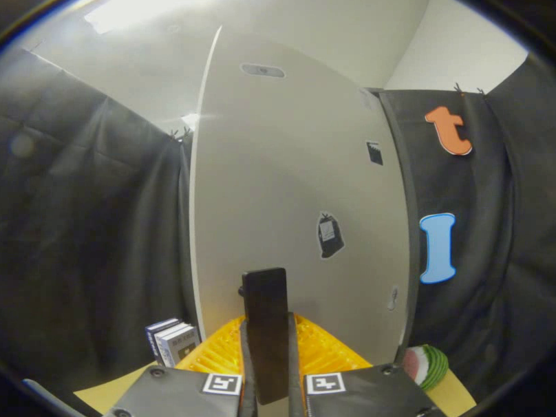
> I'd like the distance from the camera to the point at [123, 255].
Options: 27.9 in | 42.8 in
27.9 in
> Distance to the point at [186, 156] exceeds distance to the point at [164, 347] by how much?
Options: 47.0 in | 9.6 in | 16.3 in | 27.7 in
27.7 in
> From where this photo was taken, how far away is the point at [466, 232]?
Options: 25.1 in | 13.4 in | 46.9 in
25.1 in
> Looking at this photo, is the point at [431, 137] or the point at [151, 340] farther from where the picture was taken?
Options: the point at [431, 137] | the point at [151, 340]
the point at [431, 137]
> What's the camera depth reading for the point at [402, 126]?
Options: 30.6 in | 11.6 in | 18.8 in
30.6 in
